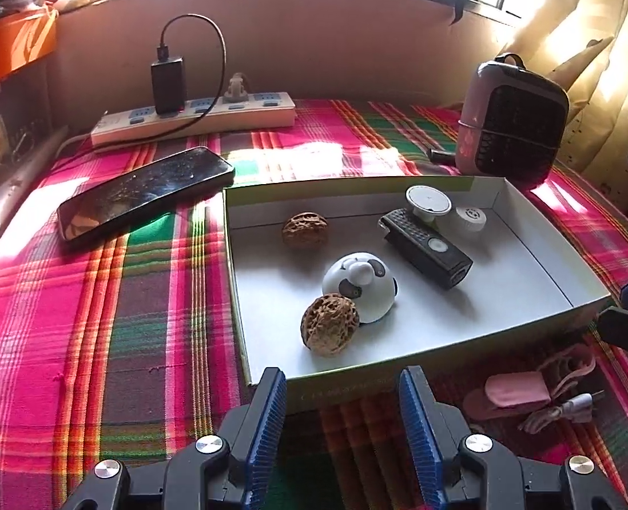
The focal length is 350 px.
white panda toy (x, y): (x=360, y=286)
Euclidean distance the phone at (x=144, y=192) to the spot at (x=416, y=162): 26.7 cm
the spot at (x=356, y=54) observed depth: 51.6 cm
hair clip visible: false
